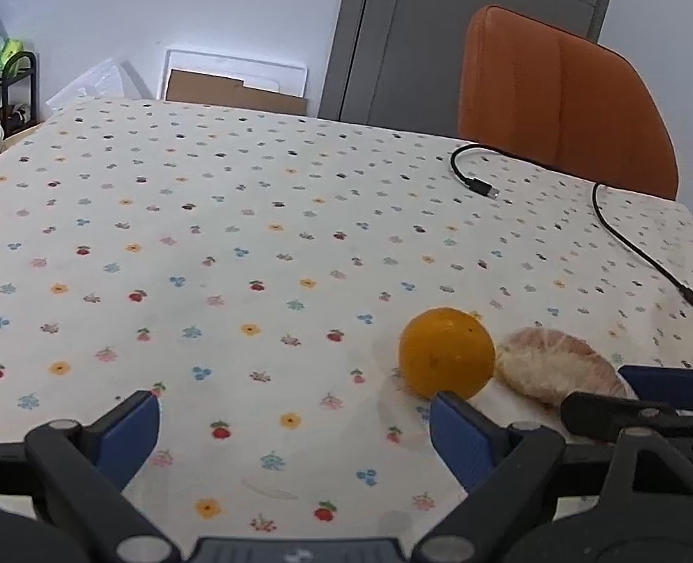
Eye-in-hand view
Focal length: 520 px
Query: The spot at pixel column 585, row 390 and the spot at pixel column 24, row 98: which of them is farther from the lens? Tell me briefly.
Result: the spot at pixel column 24, row 98
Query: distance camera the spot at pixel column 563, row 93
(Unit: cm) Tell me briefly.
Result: Around 66.9cm.
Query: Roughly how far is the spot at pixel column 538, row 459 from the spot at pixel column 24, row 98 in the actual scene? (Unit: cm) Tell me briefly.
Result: Estimated: 190.3cm.
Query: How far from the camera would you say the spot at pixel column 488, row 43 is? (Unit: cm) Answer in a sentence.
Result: I'd say 54.9cm.
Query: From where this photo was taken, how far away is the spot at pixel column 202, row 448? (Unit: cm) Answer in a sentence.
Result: The camera is 16.4cm from the spot at pixel column 202, row 448.
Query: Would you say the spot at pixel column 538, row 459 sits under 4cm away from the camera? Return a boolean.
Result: False
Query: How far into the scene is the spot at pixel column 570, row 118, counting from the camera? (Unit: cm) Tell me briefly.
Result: About 68.5cm.
